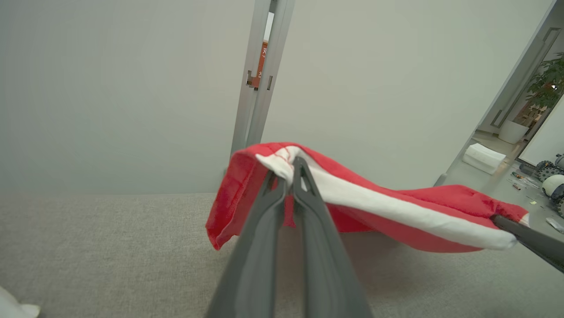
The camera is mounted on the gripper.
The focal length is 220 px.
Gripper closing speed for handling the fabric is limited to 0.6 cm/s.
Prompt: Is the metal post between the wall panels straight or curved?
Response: Straight

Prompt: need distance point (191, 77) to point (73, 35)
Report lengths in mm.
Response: That's roughly 204mm.

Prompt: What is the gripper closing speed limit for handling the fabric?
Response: The gripper closing speed limit is 0.6 cm/s.

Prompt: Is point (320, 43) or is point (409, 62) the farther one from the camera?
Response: Point (409, 62) lies farther out.

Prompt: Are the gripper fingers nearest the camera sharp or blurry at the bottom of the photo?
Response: Blurry

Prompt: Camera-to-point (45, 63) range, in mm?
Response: I'd say 363mm.

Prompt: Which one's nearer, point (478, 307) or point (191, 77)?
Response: Point (478, 307) sits closer.

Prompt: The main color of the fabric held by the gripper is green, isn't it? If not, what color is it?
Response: Red

